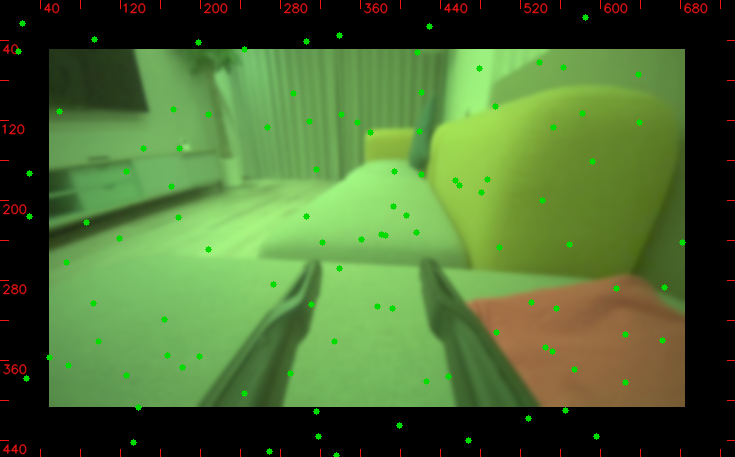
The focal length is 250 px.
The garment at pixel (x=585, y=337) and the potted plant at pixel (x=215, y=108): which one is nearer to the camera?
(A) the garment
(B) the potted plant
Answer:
A
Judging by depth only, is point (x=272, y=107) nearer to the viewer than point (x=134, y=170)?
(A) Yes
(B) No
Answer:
B
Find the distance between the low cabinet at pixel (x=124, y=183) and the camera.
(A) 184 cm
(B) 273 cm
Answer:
A
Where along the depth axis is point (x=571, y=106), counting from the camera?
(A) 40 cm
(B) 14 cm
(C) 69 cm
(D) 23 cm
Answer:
A
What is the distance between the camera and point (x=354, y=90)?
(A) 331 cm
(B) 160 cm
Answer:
A
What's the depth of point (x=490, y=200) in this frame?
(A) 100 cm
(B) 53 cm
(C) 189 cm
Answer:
B
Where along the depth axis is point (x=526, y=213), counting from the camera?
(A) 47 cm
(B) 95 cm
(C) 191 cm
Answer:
A
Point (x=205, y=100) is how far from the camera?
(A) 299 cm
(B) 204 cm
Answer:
A
